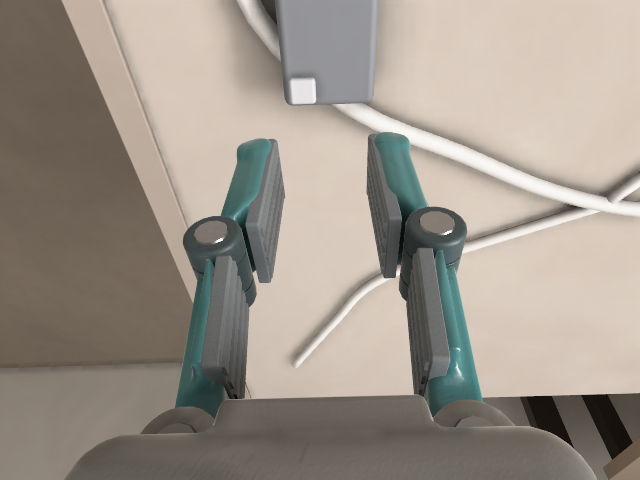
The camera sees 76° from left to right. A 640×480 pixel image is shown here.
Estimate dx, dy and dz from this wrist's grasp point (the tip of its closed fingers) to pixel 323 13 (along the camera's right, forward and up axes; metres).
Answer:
(0.001, 0.141, 0.136)

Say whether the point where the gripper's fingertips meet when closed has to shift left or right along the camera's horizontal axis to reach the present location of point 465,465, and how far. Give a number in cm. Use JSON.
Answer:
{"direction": "right", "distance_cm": 1.6}

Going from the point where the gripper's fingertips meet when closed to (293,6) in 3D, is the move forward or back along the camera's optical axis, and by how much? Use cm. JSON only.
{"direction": "forward", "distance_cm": 13.8}

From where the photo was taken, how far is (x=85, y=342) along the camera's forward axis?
1946mm

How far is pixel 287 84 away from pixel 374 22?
7.5cm

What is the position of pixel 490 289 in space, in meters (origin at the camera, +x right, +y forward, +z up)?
(0.220, 0.531, -0.064)

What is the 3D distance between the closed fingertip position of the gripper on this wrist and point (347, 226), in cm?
32.1

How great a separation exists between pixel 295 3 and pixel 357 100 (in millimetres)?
81

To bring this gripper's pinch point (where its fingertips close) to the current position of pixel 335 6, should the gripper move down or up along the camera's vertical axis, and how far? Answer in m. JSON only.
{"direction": "up", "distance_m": 0.139}

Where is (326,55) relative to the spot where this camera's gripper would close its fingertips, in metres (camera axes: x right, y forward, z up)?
(0.003, 0.160, 0.116)

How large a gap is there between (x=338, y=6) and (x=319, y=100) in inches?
2.62

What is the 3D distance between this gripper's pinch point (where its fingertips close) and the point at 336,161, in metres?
0.27

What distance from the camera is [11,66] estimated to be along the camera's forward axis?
1.06 m

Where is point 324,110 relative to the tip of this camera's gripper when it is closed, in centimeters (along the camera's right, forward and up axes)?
(0.2, 22.6, 9.8)

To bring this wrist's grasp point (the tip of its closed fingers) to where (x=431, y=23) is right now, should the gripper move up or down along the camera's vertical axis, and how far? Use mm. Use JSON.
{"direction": "up", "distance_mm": 149}

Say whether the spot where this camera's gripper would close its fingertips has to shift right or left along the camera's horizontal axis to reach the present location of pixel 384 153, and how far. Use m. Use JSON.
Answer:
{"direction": "right", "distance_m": 0.018}

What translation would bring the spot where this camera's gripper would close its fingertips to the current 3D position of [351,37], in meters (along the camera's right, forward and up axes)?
(0.020, 0.151, 0.125)

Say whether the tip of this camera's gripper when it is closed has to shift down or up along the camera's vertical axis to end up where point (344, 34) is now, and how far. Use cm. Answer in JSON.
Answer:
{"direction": "up", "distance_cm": 12.7}

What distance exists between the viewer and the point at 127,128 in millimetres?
367

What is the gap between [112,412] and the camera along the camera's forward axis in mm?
1901
